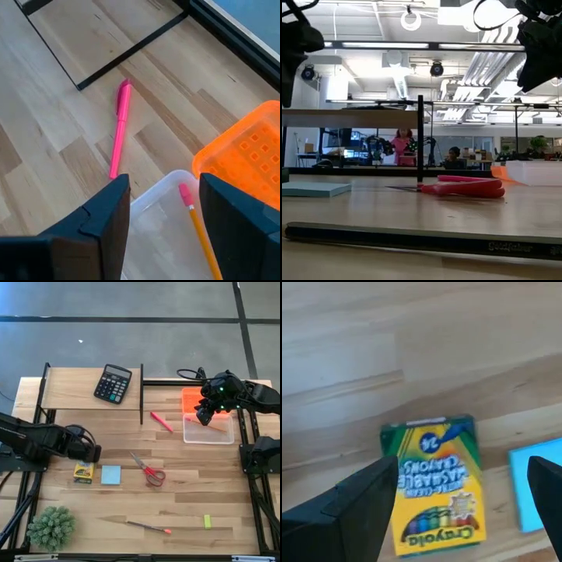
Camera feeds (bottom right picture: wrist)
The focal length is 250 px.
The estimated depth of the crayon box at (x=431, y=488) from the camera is 19 cm.
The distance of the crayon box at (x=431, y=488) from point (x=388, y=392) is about 9 cm.
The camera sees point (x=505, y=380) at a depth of 22 cm.
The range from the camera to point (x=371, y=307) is 21 cm.
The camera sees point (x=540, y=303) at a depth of 21 cm.
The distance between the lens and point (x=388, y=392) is 22 cm.
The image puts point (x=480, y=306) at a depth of 21 cm.
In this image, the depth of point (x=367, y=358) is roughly 22 cm.
